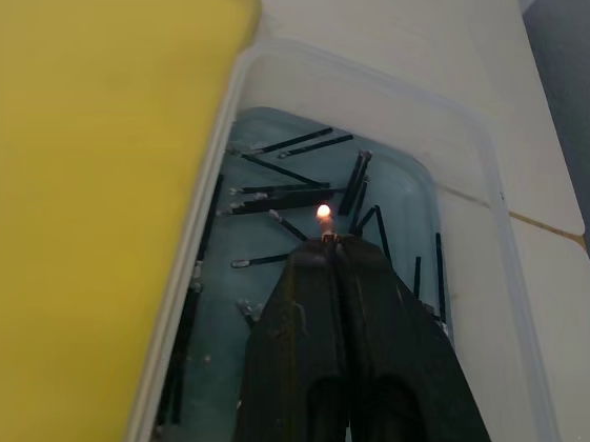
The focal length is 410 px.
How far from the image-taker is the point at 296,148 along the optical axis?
23.0cm

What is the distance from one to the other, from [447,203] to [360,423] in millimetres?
213

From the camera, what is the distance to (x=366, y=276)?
0.244 ft

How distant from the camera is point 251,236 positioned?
20.0 cm

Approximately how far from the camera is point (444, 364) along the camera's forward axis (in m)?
0.063

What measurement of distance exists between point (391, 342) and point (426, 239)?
0.187 metres

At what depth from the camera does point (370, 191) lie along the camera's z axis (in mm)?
243

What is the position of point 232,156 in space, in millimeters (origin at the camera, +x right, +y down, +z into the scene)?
(-33, -35, 219)

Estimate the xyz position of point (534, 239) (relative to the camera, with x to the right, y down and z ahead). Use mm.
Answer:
(172, 13, 294)

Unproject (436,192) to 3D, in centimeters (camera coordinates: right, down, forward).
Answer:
(8.9, -1.8, 25.7)

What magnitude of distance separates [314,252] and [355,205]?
15.4 cm

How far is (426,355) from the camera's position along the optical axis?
0.063m

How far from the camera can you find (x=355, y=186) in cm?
23.5

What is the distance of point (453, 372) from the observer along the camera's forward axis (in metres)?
0.062

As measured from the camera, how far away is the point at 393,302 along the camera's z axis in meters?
0.070

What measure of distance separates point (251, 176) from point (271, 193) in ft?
0.048
